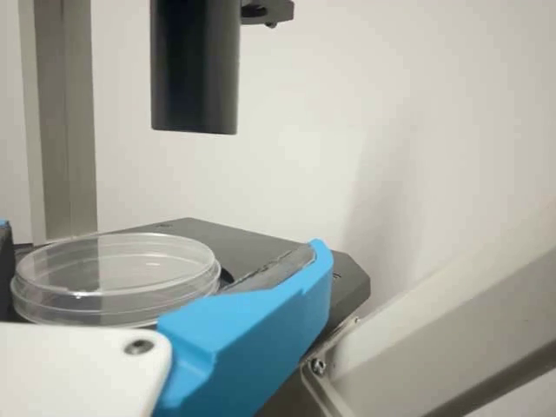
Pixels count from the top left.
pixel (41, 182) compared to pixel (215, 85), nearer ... Pixel (215, 85).
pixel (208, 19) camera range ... 17.9 centimeters.
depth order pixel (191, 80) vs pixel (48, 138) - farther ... Pixel (48, 138).
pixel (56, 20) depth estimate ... 24.8 centimeters.
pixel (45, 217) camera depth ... 26.0 centimeters.
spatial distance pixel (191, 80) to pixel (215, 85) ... 1.1 centimeters.
